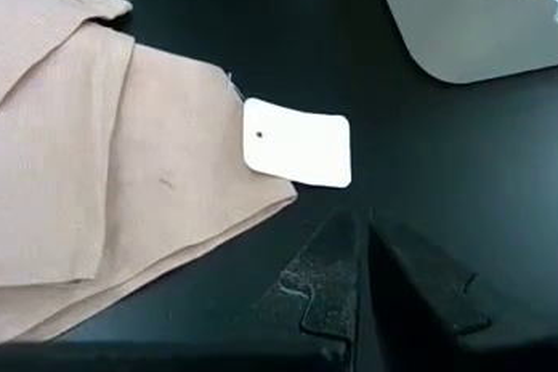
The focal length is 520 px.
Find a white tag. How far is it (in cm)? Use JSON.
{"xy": [295, 145], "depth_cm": 22.5}
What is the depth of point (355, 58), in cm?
25.5
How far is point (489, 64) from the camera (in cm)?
24.8
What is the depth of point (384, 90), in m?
0.252
